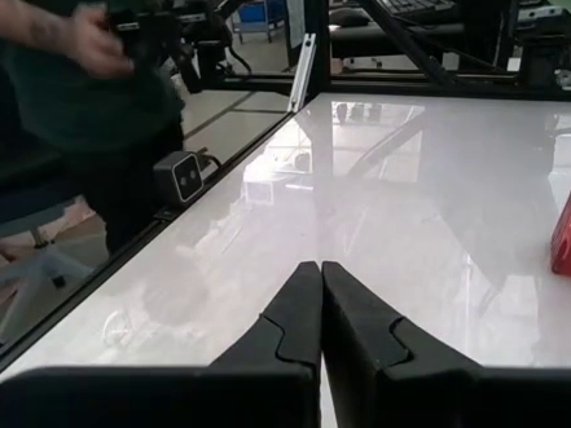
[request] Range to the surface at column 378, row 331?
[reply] 6.8 centimetres
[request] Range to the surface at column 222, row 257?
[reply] 38.4 centimetres
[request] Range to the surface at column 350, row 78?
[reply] 81.5 centimetres
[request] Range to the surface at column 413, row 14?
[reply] 96.1 centimetres
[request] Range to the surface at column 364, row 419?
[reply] 6.7 centimetres
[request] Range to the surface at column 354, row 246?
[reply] 38.2 centimetres
